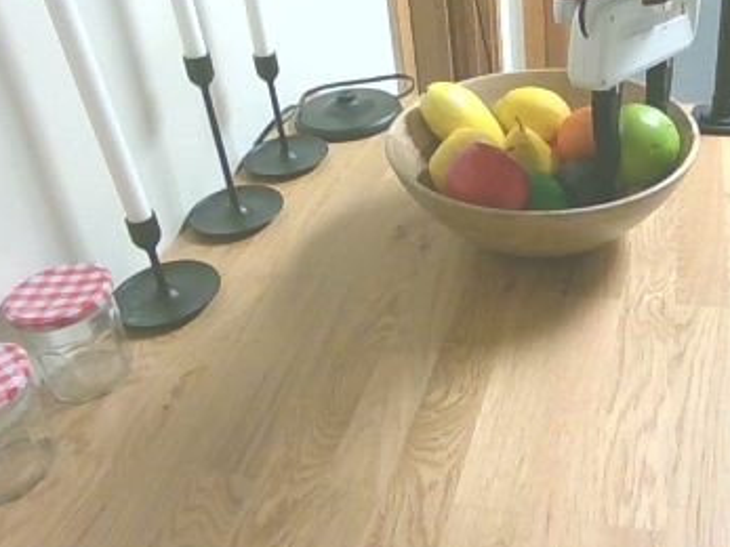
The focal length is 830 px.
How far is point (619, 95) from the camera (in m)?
0.761
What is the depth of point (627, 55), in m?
0.742
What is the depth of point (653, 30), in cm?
77.3
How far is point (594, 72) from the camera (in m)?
0.711
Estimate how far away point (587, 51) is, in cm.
71.0
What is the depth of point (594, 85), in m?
0.720
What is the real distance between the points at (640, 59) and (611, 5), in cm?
8.2
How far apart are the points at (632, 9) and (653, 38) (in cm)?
5.7
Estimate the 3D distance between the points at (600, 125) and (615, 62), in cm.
7.4
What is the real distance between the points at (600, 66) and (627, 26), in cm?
5.6
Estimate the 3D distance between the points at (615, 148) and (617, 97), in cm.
5.1
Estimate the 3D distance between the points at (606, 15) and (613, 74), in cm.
5.5
